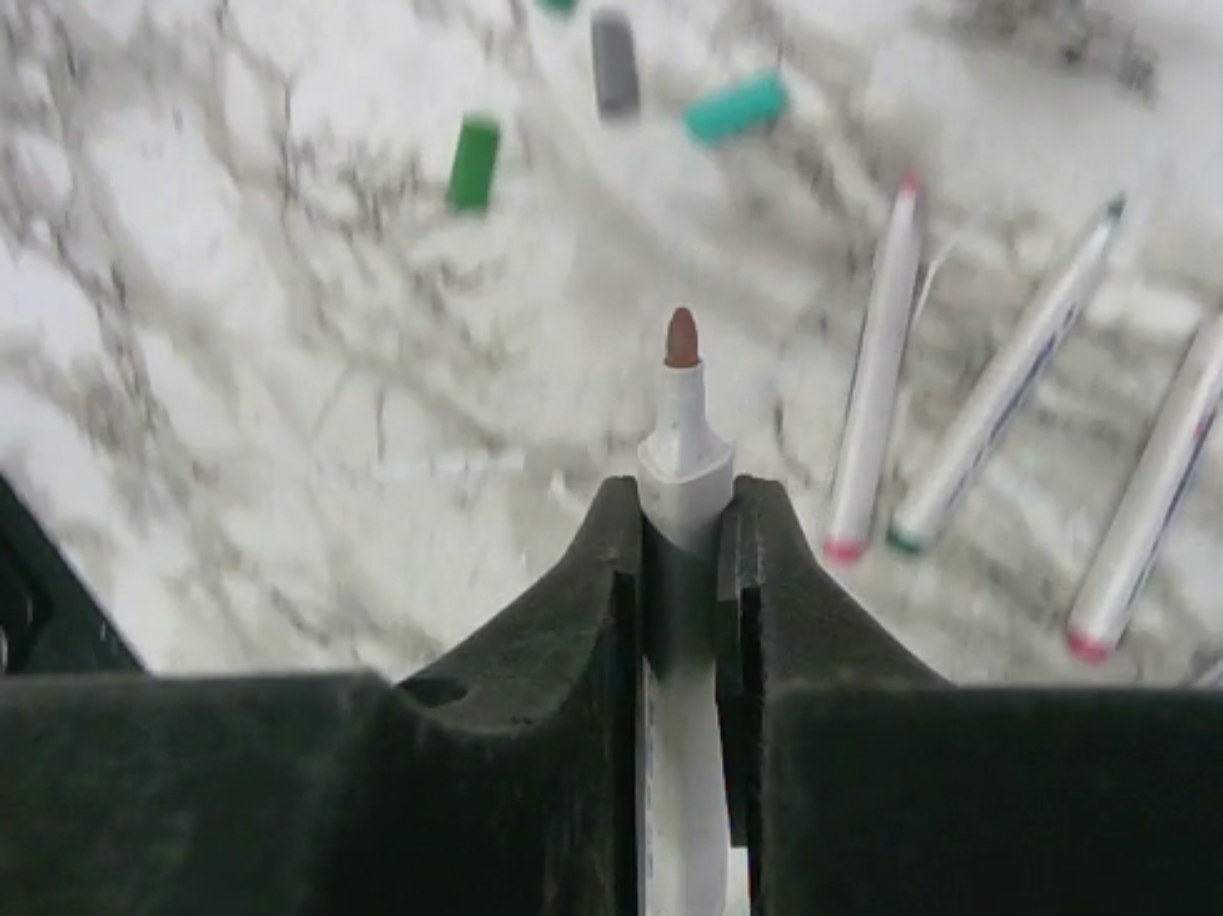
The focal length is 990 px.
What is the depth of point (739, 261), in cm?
30.1
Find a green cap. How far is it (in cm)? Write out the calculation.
Pixel: (478, 133)
Edges: (465, 208), (483, 117)
Span in the image = √((483 − 465)² + (208 − 117)²) = 93 px
Physical span ≈ 3.1 cm
Distance = focal length × physical span ÷ span in the image = 990 × 3.1 ÷ 93 = 33.0 cm
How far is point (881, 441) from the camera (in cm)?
27.8
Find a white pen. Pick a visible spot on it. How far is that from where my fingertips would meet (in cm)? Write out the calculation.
Where the fingertips would meet: pixel (697, 496), depth ≈ 14.9 cm
White pen: pixel (1051, 314), depth ≈ 26.3 cm
Ahead = object depth − fingertip depth = 26.3 − 14.9 = 11.4 cm
Right of the fingertips ≈ 8.9 cm
Down from the fingertips ≈ -3.5 cm
Total distance = √(ahead² + right² + down²) = √(11.4² + 8.9² + (-3.5)²) = 14.9 cm
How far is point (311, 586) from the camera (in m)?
0.35
